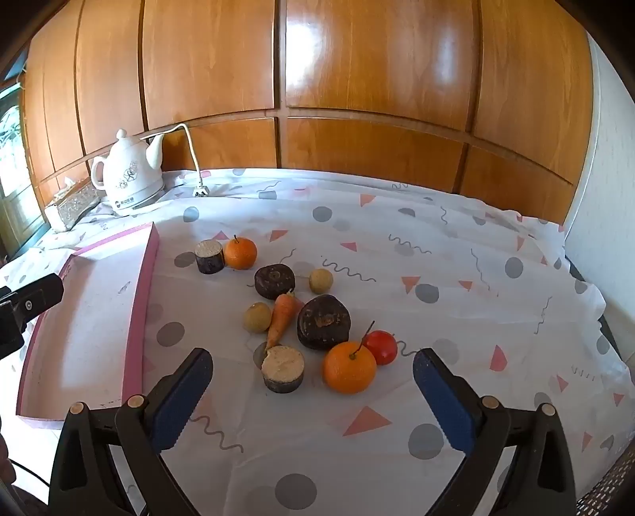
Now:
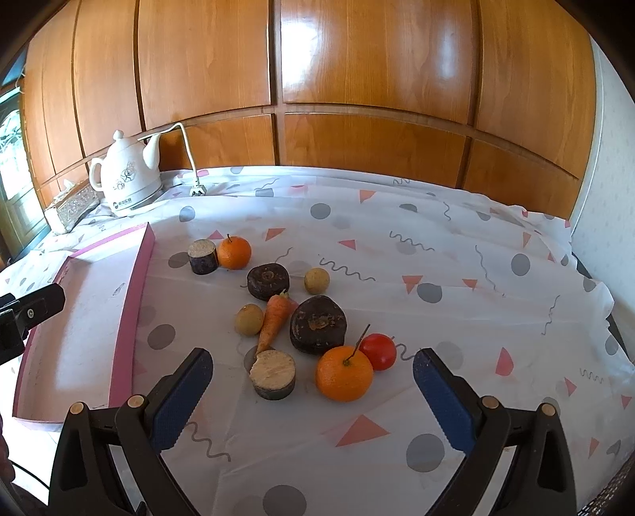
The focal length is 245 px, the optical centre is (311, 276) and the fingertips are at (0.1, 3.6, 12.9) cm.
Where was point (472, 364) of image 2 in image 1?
[467, 360]
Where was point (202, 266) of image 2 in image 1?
[209, 265]
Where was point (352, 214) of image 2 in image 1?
[353, 217]
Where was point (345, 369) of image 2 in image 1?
[351, 362]
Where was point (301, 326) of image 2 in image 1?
[309, 323]
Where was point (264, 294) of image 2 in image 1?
[271, 293]
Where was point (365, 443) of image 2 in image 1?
[369, 432]
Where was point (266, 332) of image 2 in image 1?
[275, 329]
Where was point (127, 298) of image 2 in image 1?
[136, 296]
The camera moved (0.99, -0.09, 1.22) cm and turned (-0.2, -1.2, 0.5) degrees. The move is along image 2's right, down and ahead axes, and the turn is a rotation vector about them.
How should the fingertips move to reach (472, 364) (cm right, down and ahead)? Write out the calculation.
In image 1: (467, 360)
Lens distortion: too large to triangulate
Depth ≈ 17.7 cm
Right of the camera ≈ 14.6 cm
Down from the camera ≈ 8.0 cm
From the fingertips = (right, down, depth) - fingertips = (14.6, 8.0, 17.7) - (0.1, 3.6, 12.9) = (14.5, 4.4, 4.8) cm
Between the fingers? no
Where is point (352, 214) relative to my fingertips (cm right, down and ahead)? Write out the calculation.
In image 1: (353, 217)
Lens distortion: small
With the camera's turn undone = (353, 217) rotated by (0.2, 1.2, -0.5) degrees = (358, 215)
Disparity in x = 358 - 352 = 6 px, too small to triangulate
Depth ≈ 35.6 cm
Right of the camera ≈ 6.2 cm
Down from the camera ≈ -9.3 cm
From the fingertips = (right, down, depth) - fingertips = (6.2, -9.3, 35.6) - (0.1, 3.6, 12.9) = (6.1, -12.9, 22.7) cm
Between the fingers? no
